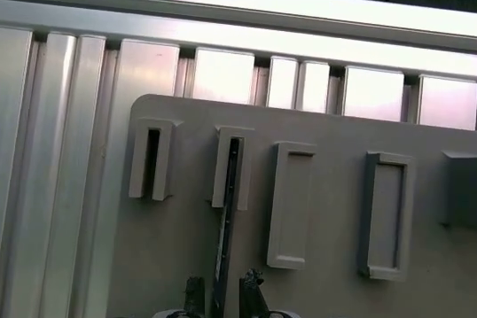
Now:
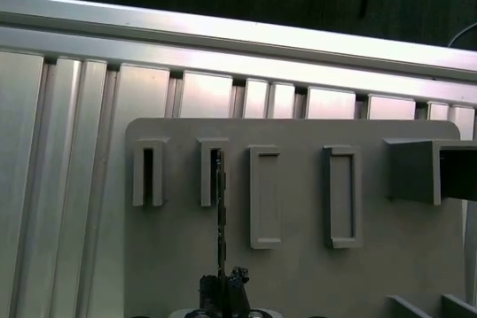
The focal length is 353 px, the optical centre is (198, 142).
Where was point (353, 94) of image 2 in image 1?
[401, 75]
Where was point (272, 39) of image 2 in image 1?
[302, 9]
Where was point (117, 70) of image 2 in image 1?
[118, 48]
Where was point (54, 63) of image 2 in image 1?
[45, 40]
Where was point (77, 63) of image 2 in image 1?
[71, 39]
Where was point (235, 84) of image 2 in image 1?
[257, 64]
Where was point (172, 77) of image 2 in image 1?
[182, 56]
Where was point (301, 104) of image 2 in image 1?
[337, 88]
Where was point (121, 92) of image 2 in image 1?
[121, 73]
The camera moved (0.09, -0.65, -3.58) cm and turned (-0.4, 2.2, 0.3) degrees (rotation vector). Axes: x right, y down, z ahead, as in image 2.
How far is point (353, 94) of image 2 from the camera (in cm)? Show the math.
Match in image 1: (401, 75)
Lens distortion: small
Corrected for the turn = (401, 75) rotated by (0.4, -2.2, -0.3) degrees = (383, 73)
Shift in x = 383 - 353 = 30 px
Pixels from centre = 383 - 198 = 185 px
Depth = (focal length * move right - pixels from centre * move ahead) / shift = (353 * 0.09 - 185 * (-3.58)) / 30 = (31.77 - (-662.3)) / 30 = 694.07 / 30 = 23.1 cm
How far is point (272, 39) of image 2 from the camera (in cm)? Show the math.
Match in image 1: (302, 9)
Lens distortion: small
Corrected for the turn = (302, 9) rotated by (0.4, -2.2, -0.3) degrees = (287, 7)
Shift in y = 7 - 39 = -32 px
Pixels from centre = 7 - 142 = -135 px
Depth = (focal length * move down - pixels from centre * move ahead) / shift = (353 * (-0.65) - (-135) * (-3.58)) / (-32) = (-229.45 - 483.3) / (-32) = -712.75 / (-32) = 22.3 cm
